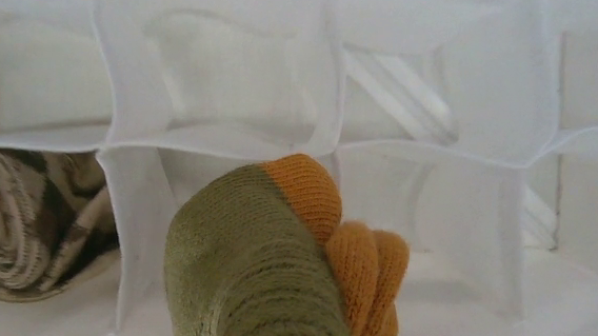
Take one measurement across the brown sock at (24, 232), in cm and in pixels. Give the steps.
Physical size ≈ 5.4 cm
Edges: (24, 151), (24, 301)
Size in pixels = 301 - 151 = 150 px
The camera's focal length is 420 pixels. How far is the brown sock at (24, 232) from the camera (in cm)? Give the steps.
Depth = focal length × physical size / size in pixels = 420 × 5.4 / 150 = 15.1 cm
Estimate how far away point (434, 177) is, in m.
0.223
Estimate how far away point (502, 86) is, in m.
0.154
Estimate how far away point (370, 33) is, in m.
0.173
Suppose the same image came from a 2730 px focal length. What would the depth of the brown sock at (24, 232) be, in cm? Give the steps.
Depth = focal length × physical size / size in pixels = 2730 × 5.4 / 150 = 98.3 cm
